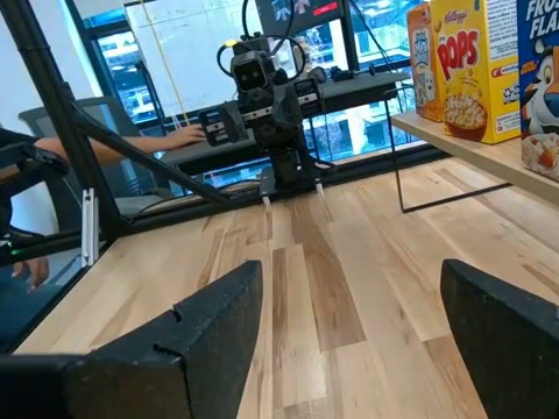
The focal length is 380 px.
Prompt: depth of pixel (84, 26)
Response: About 3.449 m.

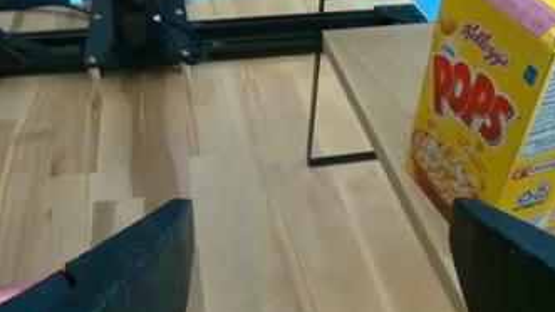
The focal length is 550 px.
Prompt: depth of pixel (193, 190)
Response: About 0.512 m.

